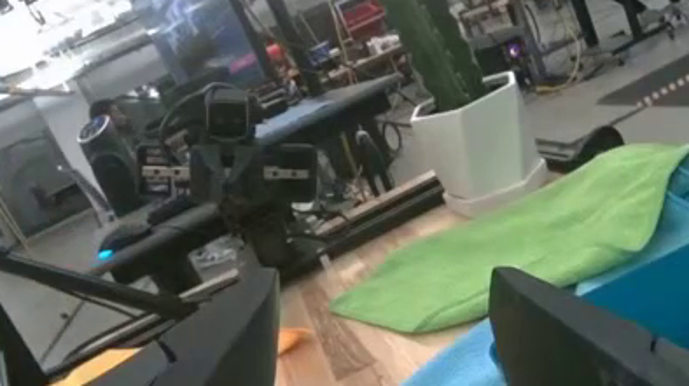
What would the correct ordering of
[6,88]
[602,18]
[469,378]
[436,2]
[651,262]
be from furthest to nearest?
[602,18], [6,88], [436,2], [469,378], [651,262]

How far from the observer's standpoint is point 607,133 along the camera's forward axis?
0.68 meters

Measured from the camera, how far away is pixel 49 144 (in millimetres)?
4213

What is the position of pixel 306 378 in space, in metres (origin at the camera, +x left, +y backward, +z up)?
(0.034, -0.517, -0.168)

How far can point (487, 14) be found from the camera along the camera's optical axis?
4625 mm

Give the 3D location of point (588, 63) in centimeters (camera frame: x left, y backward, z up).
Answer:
(-209.4, -491.2, 111.3)

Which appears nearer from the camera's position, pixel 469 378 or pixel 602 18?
pixel 469 378

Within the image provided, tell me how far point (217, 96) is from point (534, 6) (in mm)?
4598

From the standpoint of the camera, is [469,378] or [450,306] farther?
[450,306]

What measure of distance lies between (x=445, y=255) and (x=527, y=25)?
176.19 inches

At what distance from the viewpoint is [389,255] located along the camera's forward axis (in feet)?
2.22

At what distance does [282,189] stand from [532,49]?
14.897 ft

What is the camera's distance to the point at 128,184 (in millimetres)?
1779

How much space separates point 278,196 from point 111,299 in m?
0.28

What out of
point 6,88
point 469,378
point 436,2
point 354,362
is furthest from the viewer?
point 6,88

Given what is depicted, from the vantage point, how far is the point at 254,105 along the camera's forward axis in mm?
615

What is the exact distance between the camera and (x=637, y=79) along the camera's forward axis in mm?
4151

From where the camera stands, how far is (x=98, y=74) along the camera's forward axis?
4237mm

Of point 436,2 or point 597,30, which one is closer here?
point 436,2

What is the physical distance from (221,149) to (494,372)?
0.34 m

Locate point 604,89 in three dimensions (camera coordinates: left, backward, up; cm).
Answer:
(-193.6, -426.9, 77.1)

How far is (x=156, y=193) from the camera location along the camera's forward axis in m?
0.59

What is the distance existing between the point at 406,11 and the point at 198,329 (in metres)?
0.64
